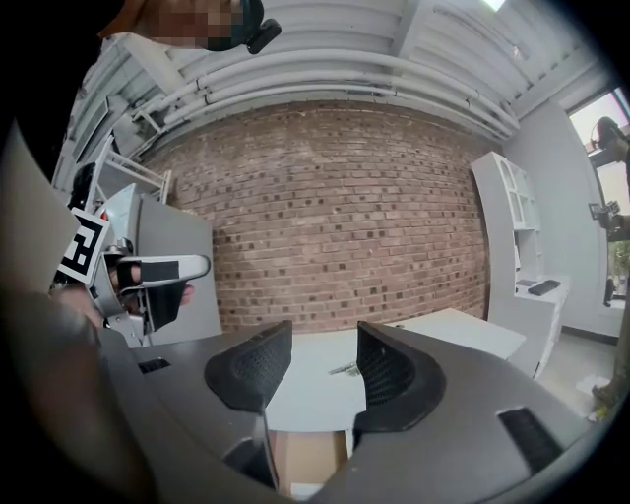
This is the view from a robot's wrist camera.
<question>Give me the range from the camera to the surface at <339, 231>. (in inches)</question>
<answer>35 inches.</answer>
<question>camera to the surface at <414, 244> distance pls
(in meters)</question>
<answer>0.89 meters.</answer>
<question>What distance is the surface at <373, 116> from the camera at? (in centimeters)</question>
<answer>94 centimeters.</answer>
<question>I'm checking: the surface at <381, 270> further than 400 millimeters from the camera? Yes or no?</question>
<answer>Yes.</answer>
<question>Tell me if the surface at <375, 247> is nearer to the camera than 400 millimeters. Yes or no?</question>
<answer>No.</answer>
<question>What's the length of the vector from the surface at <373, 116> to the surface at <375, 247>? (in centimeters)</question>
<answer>110 centimeters.</answer>
